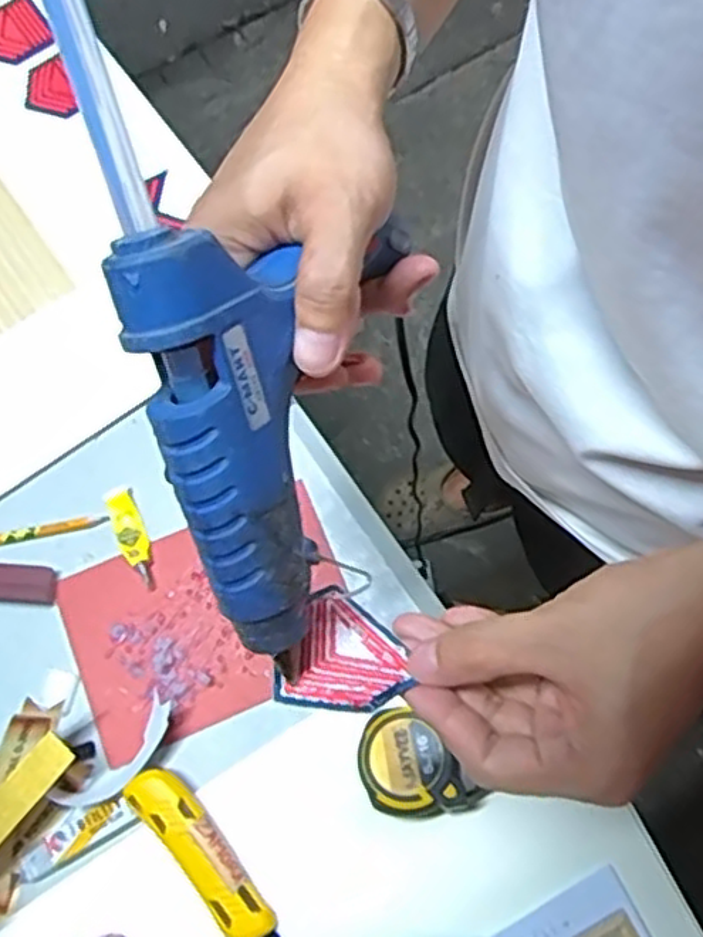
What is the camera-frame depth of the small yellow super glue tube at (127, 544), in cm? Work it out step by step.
Edges: (115, 489), (152, 590)
Real size parallel to the image plane ≈ 7.8 cm
Size in the image = √((152 - 115)² + (590 - 489)²) = 108 px
Focal length ≈ 850 px
Distance from the camera = focal length · real size / size in the image = 850 · 7.8 / 108 = 61.4 cm
